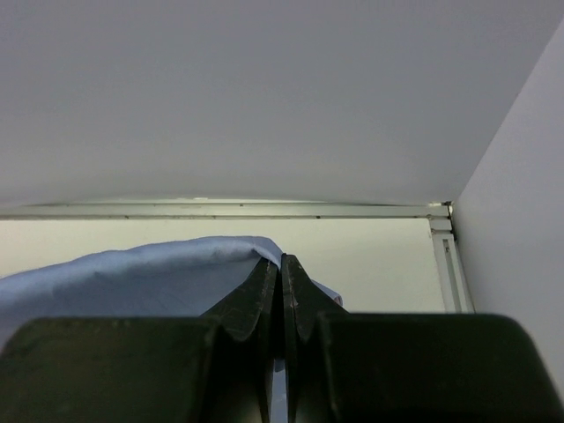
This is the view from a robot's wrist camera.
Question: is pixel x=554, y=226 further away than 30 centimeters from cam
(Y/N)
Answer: Y

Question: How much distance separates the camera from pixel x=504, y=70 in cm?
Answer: 39.8

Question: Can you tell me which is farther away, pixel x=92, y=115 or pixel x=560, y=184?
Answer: pixel x=92, y=115

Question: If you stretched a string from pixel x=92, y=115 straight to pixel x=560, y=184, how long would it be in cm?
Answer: 59.5

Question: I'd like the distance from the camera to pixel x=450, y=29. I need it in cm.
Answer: 36.0

